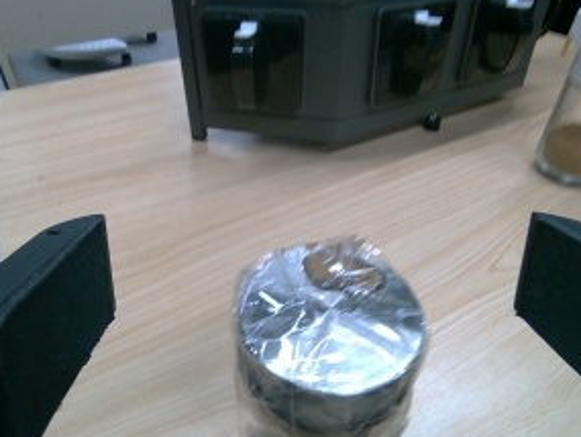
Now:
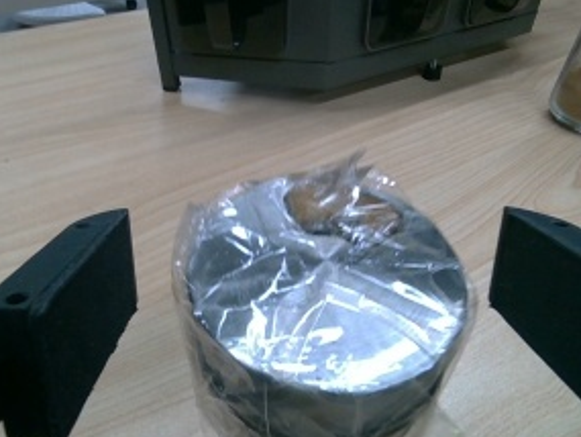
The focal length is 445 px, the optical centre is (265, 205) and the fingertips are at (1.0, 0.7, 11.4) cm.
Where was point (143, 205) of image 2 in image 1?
[178, 245]
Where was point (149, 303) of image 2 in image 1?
[189, 329]
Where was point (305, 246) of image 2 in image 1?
[317, 299]
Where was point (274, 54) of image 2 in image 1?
[291, 112]
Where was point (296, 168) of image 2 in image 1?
[309, 217]
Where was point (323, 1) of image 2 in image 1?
[332, 69]
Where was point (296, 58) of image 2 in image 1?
[310, 115]
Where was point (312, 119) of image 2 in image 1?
[324, 168]
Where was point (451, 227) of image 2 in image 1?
[443, 269]
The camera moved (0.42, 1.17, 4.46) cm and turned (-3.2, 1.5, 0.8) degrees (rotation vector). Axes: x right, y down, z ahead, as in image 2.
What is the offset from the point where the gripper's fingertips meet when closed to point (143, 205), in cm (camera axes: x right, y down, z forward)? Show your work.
Match in image 1: (178, 245)
Lens distortion: small
Corrected for the turn = (178, 245) rotated by (3.2, -1.5, -0.8) degrees = (167, 221)
Parallax in x = 167 - 143 = 24 px
Pixels from centre = 167 - 265 = -98 px
Depth = (focal length · move right - pixels from centre · move ahead) / parallax = (445 · 0.42 - (-98) · 4.46) / 24 = (186.9 - (-437.08)) / 24 = 623.98 / 24 = 26.0 cm
Right of the camera = (x - centre x) · depth / focal length = (143 - 265) · 26.0 / 445 = -7.1 cm
Down from the camera = (y - centre y) · depth / focal length = (205 - 205) · 26.0 / 445 = 0.0 cm
From the fingertips = (right, down, depth) - fingertips = (-7.1, 0.0, 26.0) - (1.0, 0.7, 11.4) = (-8.1, -0.7, 14.6) cm
Between the fingers? no
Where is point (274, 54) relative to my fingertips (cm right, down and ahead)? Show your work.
Match in image 1: (291, 112)
Lens distortion: small
Corrected for the turn = (291, 112) rotated by (3.2, -1.5, -0.8) degrees = (278, 86)
Parallax in y = 86 - 54 = 32 px
Pixels from centre = 86 - 205 = -119 px
Depth = (focal length · move down - pixels from centre · move ahead) / parallax = (445 · 1.17 - (-119) · 4.46) / 32 = (520.65 - (-530.74)) / 32 = 1051.39 / 32 = 32.9 cm
Right of the camera = (x - centre x) · depth / focal length = (274 - 265) · 32.9 / 445 = 0.7 cm
Down from the camera = (y - centre y) · depth / focal length = (54 - 205) · 32.9 / 445 = -11.2 cm
From the fingertips = (right, down, depth) - fingertips = (0.7, -11.2, 32.9) - (1.0, 0.7, 11.4) = (-0.3, -11.9, 21.5) cm
Between the fingers? no
